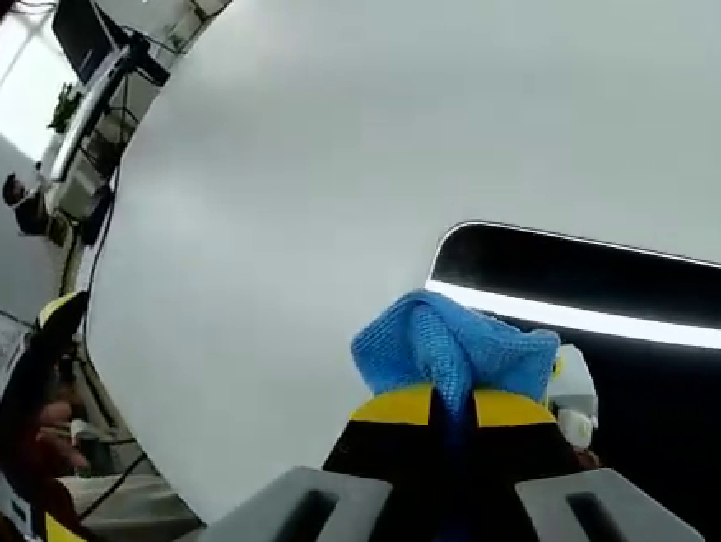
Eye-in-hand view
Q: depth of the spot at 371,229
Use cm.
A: The z-distance from the camera to the spot at 371,229 is 18.1 centimetres.
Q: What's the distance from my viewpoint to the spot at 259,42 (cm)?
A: The distance from the camera to the spot at 259,42 is 35.1 centimetres.
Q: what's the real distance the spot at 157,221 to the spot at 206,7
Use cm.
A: The spot at 157,221 and the spot at 206,7 are 474.4 centimetres apart.
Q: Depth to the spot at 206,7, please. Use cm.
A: The picture puts the spot at 206,7 at a depth of 320.6 centimetres.
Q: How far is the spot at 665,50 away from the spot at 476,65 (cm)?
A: The direct distance between the spot at 665,50 and the spot at 476,65 works out to 13.3 centimetres.
